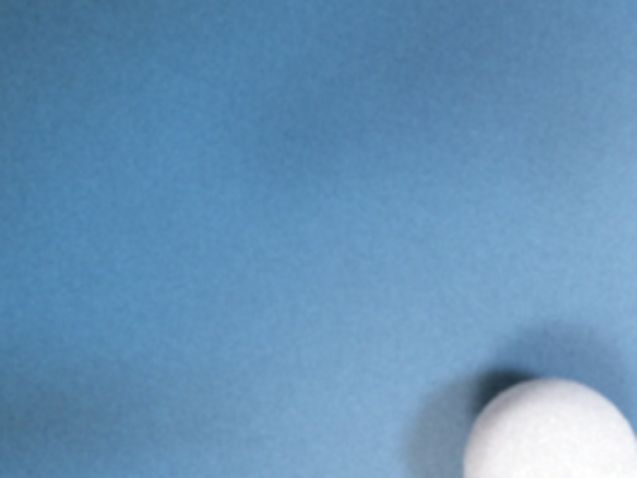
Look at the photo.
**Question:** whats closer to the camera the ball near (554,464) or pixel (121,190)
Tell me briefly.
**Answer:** Closer: the ball near (554,464)

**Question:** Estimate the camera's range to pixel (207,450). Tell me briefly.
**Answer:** 0.33 m from the camera.

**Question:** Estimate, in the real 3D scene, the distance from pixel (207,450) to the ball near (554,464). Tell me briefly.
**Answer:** Around 0.15 m.

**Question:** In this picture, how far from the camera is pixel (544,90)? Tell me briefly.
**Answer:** About 0.30 m from the camera.

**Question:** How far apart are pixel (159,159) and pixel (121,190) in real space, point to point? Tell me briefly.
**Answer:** About 0.02 m apart.

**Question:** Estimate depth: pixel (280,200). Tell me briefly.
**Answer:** 0.32 m or so.

